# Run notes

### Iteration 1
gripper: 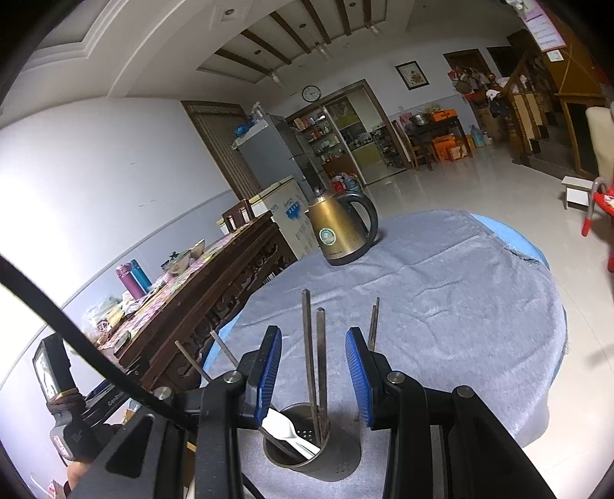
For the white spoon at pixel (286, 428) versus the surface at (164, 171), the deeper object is the surface at (164, 171).
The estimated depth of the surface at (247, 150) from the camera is 2.93 m.
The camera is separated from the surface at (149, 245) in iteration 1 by 1.49 m.
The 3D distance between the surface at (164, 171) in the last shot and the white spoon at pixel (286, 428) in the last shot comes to 2.35 m.

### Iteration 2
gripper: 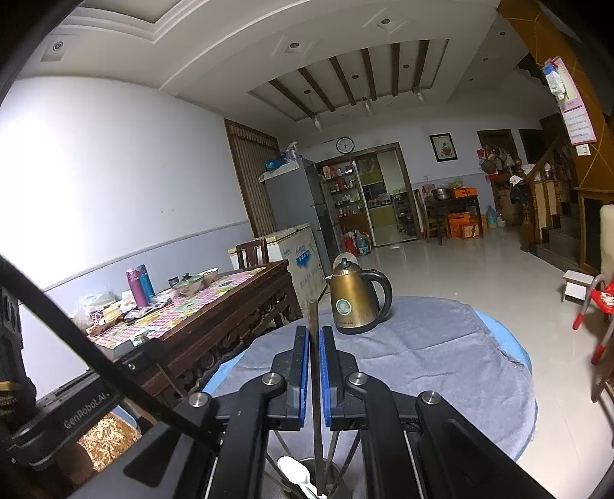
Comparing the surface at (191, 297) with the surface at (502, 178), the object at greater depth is the surface at (502, 178).
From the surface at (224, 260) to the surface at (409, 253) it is 2.86 m.
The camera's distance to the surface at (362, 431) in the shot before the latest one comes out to 0.26 m.
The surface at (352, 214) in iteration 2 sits 4.84 m from the camera.
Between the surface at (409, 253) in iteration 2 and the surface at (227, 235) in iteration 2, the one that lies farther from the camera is the surface at (409, 253) in iteration 2.
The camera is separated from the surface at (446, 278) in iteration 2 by 2.30 m.
